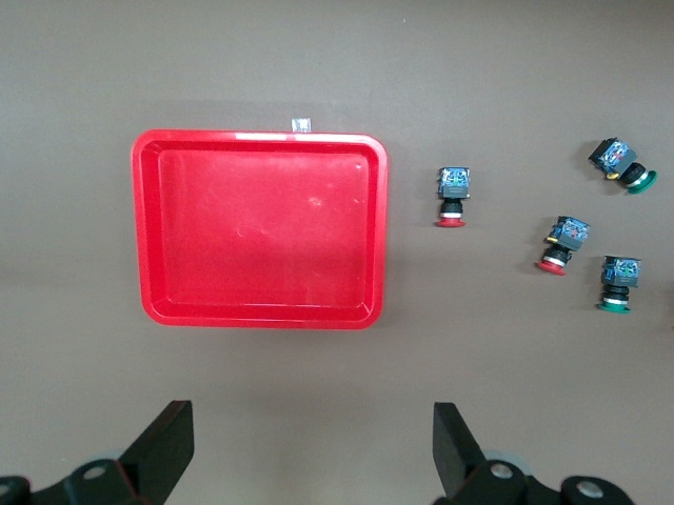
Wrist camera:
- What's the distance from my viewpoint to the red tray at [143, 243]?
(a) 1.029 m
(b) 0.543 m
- b
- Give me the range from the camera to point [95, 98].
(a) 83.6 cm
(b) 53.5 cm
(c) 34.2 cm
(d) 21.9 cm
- b
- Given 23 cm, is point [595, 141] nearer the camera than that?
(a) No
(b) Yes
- a
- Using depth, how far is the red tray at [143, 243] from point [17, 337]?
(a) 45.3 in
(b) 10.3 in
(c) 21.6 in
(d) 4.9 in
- b
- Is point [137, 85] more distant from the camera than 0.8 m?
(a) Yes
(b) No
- b
